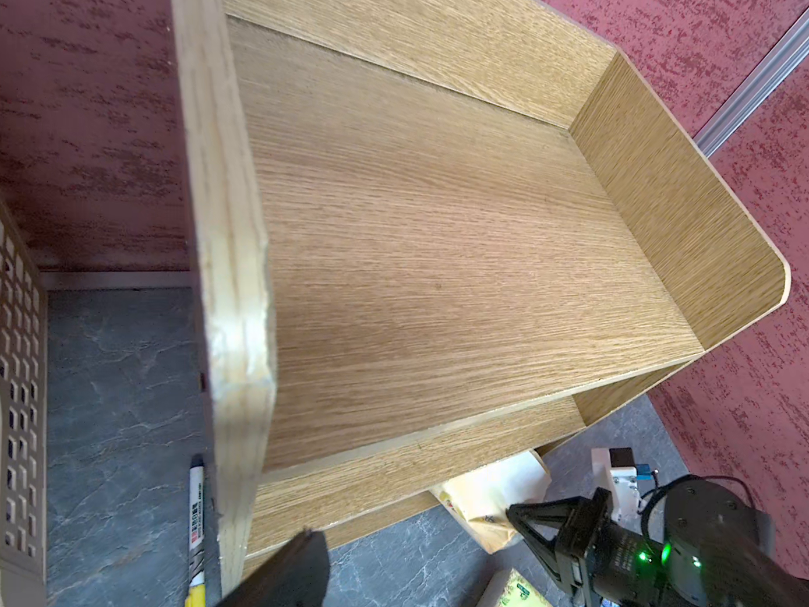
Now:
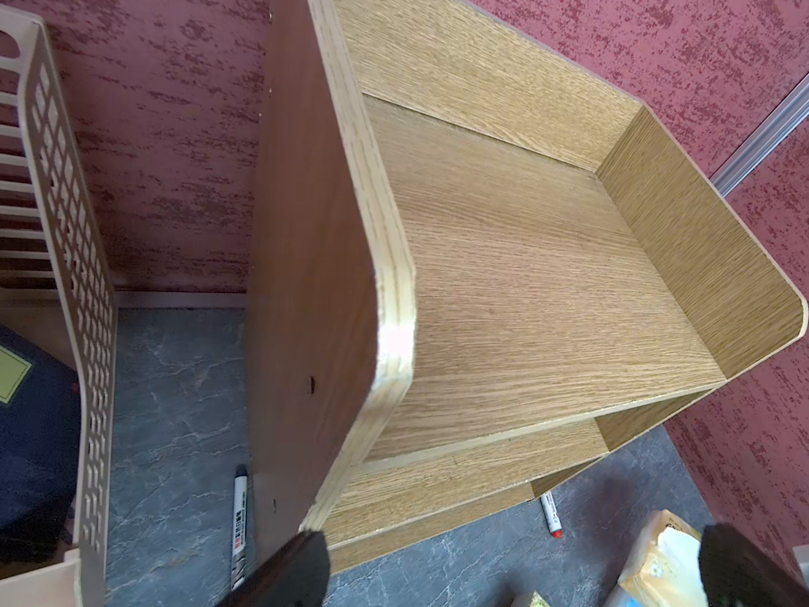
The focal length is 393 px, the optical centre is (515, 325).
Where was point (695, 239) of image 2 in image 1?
[672, 201]
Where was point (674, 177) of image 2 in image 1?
[651, 132]
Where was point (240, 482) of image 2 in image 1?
[196, 472]
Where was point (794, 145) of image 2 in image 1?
[781, 99]
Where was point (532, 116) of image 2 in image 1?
[493, 64]
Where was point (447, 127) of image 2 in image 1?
[394, 76]
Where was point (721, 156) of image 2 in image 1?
[706, 113]
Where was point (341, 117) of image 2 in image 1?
[182, 37]
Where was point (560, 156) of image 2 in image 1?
[527, 111]
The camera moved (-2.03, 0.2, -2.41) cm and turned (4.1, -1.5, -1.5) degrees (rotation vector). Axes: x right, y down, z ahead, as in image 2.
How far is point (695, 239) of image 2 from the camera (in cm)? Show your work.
In image 1: (672, 201)
Lens distortion: small
With the camera's turn undone = (672, 201) rotated by (-4.1, 1.5, 1.5) degrees = (684, 234)
Disparity in x = 684 − 695 = -11 px
Pixels from centre = 684 − 515 = 169 px
Depth = (focal length × move right − pixels from centre × move ahead) ÷ disparity = (393 × (-2.03) − 169 × (-2.41)) ÷ (-11) = (-797.79 − (-407.29)) ÷ (-11) = -390.5 ÷ (-11) = 35.5 cm
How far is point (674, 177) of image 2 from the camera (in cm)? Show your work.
In image 1: (651, 132)
Lens distortion: small, but non-square pixels can throw off triangulation
Depth ≈ 36.4 cm
